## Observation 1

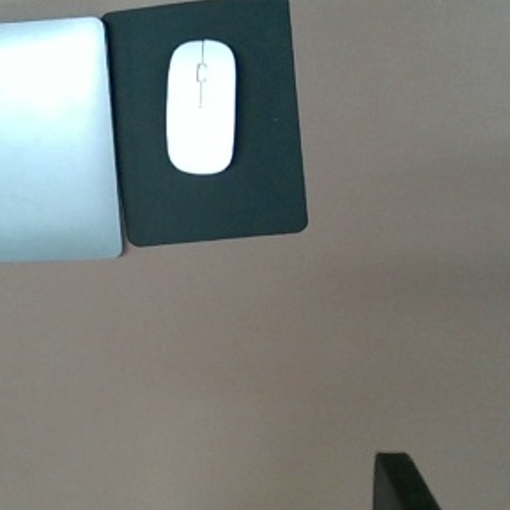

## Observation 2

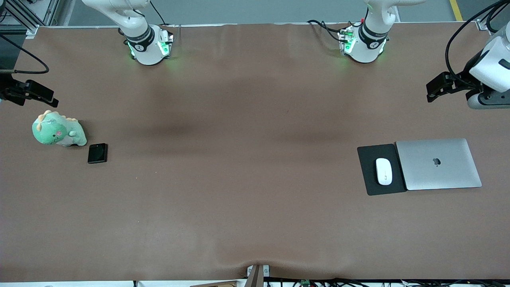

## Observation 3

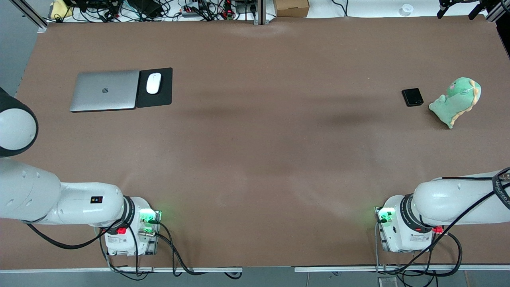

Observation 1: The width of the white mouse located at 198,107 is 2.4 inches.
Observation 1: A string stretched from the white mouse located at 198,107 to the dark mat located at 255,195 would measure 3.7 inches.
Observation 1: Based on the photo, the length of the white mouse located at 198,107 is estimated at 4.4 inches.
